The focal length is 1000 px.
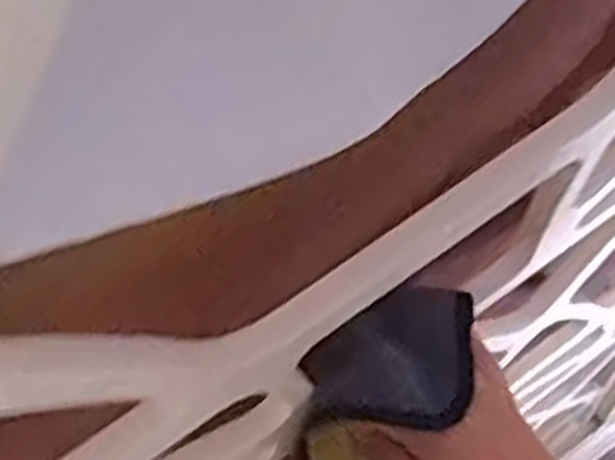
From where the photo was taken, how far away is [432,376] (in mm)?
507

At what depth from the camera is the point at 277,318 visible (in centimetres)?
43.1

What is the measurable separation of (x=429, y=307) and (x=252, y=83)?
258 mm

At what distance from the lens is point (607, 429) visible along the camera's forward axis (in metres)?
1.413

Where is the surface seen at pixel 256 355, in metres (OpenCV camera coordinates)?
(-0.022, 0.054, 0.428)

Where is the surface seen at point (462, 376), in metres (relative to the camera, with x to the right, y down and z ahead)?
(0.080, 0.076, 0.513)

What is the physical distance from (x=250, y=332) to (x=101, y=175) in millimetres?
157

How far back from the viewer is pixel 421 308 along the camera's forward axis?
20.95 inches

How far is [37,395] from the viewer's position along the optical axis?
31.6 cm

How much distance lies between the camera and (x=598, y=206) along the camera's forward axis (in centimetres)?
59.0

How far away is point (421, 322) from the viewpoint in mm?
527

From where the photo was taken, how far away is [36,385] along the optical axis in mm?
315

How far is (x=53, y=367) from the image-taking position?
1.055ft

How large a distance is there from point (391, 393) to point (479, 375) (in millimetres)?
56

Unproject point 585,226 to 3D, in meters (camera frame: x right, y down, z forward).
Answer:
(0.168, -0.002, 0.599)

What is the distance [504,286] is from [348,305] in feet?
0.545
